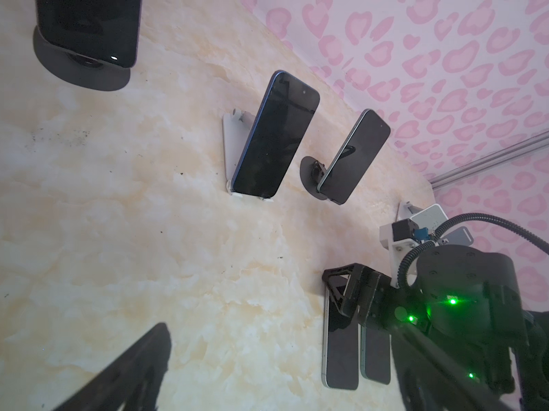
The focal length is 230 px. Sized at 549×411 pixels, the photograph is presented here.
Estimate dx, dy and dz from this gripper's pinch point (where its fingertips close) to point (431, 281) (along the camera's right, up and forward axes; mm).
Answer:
(138, -13, 107)

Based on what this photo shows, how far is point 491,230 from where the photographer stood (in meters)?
0.724

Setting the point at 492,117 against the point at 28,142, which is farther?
the point at 492,117

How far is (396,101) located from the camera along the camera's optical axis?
0.659m

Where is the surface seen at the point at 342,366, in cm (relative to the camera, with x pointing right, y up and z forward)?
(9.9, -21.8, 33.1)

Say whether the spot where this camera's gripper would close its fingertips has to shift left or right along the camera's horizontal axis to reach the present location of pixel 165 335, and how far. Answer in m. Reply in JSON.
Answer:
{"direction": "left", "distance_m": 0.045}

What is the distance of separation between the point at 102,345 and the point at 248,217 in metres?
0.192

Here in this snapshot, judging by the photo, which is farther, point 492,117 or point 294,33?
point 492,117

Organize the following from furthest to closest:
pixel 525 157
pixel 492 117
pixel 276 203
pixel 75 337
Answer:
1. pixel 525 157
2. pixel 492 117
3. pixel 276 203
4. pixel 75 337

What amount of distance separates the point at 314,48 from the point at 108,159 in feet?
1.755

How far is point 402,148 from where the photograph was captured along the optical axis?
795mm

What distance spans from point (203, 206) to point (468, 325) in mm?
290

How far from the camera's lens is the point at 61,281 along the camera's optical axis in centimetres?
19.5

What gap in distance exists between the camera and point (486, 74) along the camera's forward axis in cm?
57.3

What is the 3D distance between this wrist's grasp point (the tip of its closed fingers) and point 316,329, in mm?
272

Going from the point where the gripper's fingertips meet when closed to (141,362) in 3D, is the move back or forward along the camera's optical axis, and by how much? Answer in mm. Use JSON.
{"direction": "back", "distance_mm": 19}

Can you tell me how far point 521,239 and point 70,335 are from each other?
39.94 inches

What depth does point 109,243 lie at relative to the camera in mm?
223

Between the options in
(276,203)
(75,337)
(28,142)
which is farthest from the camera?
(276,203)

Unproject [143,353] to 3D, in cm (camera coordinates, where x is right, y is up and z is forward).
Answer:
(-4.3, -4.5, 7.7)

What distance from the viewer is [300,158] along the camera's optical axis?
43.7 centimetres

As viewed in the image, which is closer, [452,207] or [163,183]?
[163,183]

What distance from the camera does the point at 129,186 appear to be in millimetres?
248

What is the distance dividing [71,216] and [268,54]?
17.60 inches

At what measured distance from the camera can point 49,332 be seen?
0.598 ft

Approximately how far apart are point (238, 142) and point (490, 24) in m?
0.615

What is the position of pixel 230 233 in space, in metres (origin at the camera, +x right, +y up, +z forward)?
(-0.057, -0.034, 0.300)
